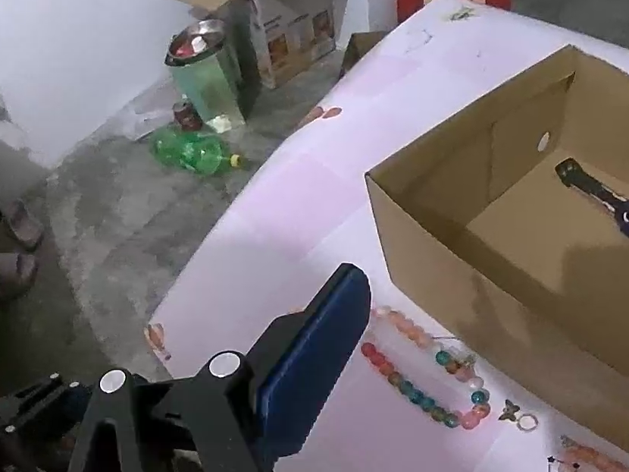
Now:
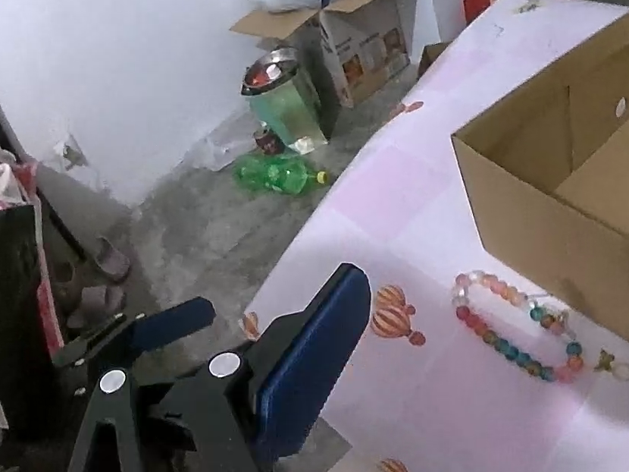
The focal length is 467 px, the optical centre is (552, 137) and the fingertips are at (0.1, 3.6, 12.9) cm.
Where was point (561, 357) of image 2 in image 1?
[465, 404]
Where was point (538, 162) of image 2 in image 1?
[453, 198]
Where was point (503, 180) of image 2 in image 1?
[412, 226]
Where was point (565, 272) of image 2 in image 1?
[473, 320]
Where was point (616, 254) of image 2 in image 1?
[523, 307]
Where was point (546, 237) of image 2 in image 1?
[453, 283]
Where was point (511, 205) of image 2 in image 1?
[420, 248]
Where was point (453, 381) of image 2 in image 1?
[358, 418]
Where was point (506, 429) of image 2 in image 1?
[412, 470]
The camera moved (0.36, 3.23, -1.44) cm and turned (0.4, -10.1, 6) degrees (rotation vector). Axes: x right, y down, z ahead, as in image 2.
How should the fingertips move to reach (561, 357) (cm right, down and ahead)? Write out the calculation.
Same point in image 1: (465, 404)
Lens distortion: too large to triangulate
Depth ≈ 27.3 cm
Right of the camera ≈ 0.5 cm
Down from the camera ≈ 13.9 cm
From the fingertips = (right, down, depth) - fingertips = (0.5, 13.9, 27.3) - (0.1, 3.6, 12.9) = (0.4, 10.3, 14.4) cm
Between the fingers? no
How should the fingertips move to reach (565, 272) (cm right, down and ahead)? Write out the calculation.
Same point in image 1: (473, 320)
Lens distortion: too large to triangulate
Depth ≈ 27.1 cm
Right of the camera ≈ 0.8 cm
Down from the camera ≈ 8.1 cm
From the fingertips = (right, down, depth) - fingertips = (0.8, 8.1, 27.1) - (0.1, 3.6, 12.9) = (0.7, 4.5, 14.2) cm
Between the fingers? no
